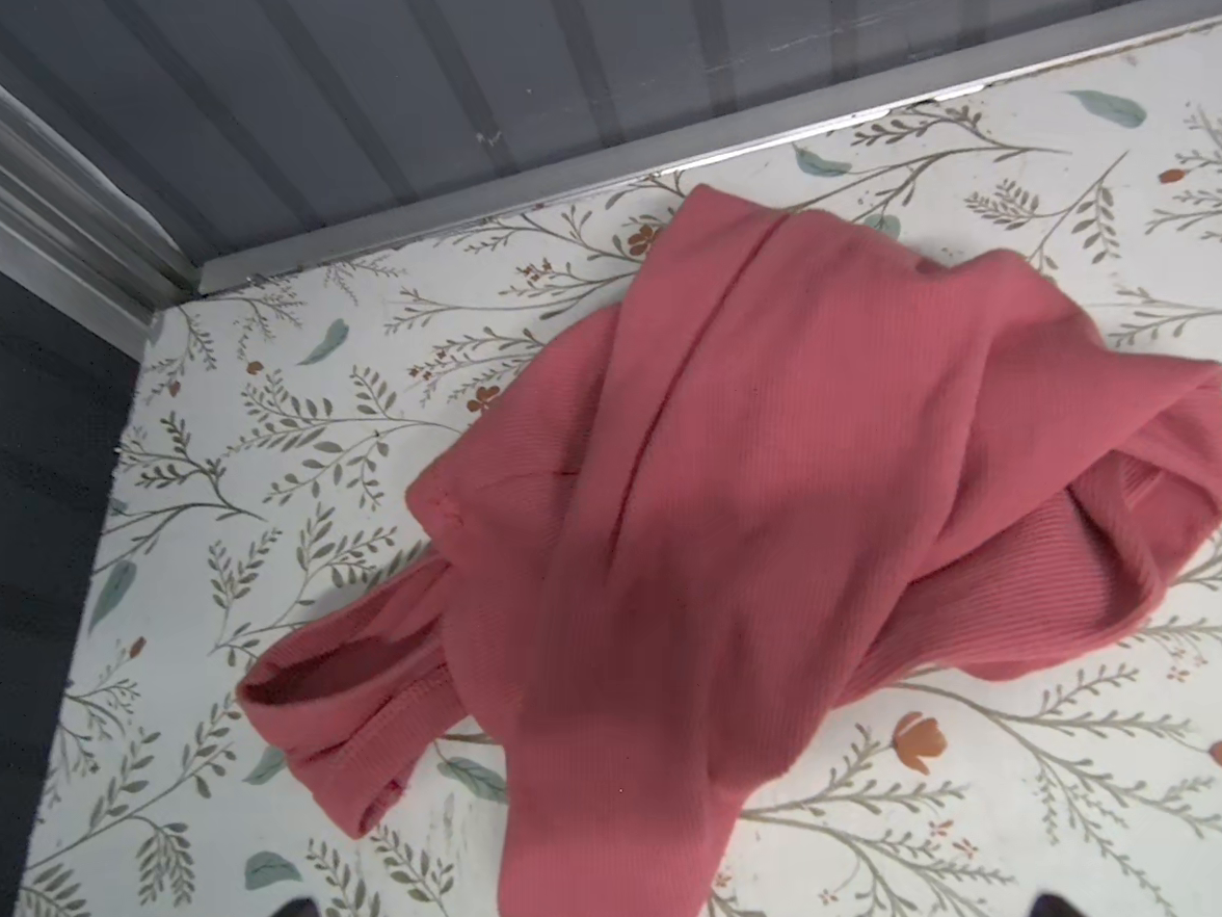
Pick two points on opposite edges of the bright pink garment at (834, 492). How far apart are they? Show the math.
Physical span ≈ 21.1 cm
Endpoints: (507, 833), (1041, 278)
Span in the image = √((1041 - 507)² + (833 - 278)²) = 770 px
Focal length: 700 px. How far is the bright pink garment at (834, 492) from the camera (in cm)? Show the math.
Depth = focal length · physical span / span in the image = 700 · 21.1 / 770 = 19.2 cm
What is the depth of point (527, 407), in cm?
23.3
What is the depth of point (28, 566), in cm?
32.2
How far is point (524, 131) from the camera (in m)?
0.342
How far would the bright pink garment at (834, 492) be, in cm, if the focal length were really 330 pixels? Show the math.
Depth = focal length · physical span / span in the image = 330 · 21.1 / 770 = 9.0 cm
